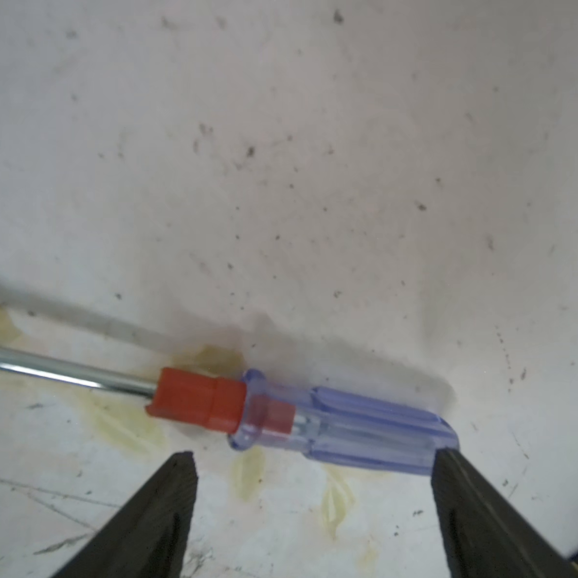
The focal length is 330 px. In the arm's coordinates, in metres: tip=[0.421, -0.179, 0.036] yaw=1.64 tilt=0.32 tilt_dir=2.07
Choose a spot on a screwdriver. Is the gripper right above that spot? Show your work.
Screwdriver: at (338, 424)
Spot straight below the gripper: (311, 460)
Offset right in the picture ≈ 0.008 m
Offset up in the picture ≈ 0.012 m
Picture right, in the arm's axes = (cos(yaw), sin(yaw)) = (cos(1.64), sin(1.64)) = (-0.069, 0.998)
Picture up, in the arm's axes = (-sin(yaw), cos(yaw)) = (-0.998, -0.069)
Move = offset right × picture right + offset up × picture up = 0.008 × (-0.069, 0.998) + 0.012 × (-0.998, -0.069) = (-0.013, 0.007) m
Goal = tip + move = (0.421, -0.179) + (-0.013, 0.007) = (0.408, -0.172) m
Length of the move = √((-0.013)² + 0.007²) = 0.015 m
Lined up (within 0.02 m)? 0.015 < 0.02, so yes
